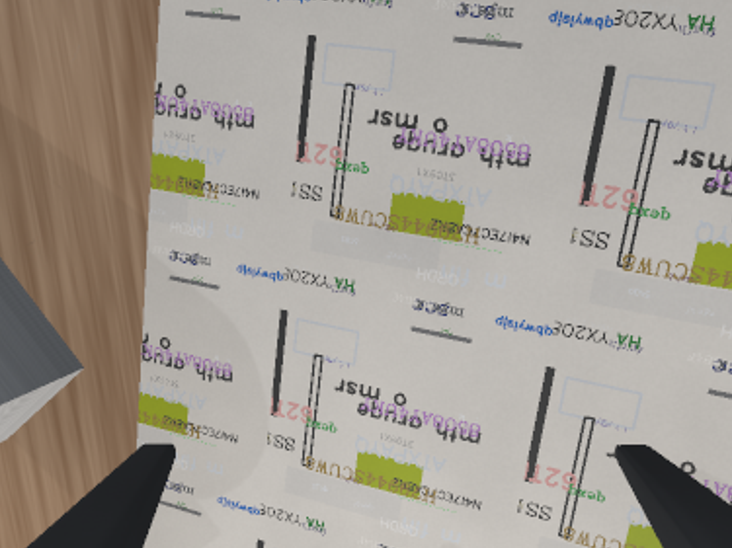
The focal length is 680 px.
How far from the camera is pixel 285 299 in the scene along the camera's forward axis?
0.167 meters

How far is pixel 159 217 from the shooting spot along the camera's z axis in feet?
0.571

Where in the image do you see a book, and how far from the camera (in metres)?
[475,272], 0.152 metres

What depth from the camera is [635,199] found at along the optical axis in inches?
5.49

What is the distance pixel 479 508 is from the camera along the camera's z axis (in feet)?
0.531

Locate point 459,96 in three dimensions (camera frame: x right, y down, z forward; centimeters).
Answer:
(2.0, -3.8, 14.6)

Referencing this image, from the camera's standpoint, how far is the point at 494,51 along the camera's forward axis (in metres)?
0.143

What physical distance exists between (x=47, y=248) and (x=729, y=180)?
7.05 inches

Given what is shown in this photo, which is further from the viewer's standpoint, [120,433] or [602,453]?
[120,433]

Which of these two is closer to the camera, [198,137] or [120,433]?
[198,137]

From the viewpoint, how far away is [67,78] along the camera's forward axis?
0.190 meters

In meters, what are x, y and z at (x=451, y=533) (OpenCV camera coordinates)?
(0.021, 0.063, 0.165)

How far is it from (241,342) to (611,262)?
91 millimetres

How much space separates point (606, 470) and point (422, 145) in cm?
8.3

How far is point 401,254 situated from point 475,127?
1.28 inches

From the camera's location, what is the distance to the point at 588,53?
0.137m

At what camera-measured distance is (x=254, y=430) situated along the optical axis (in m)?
0.177
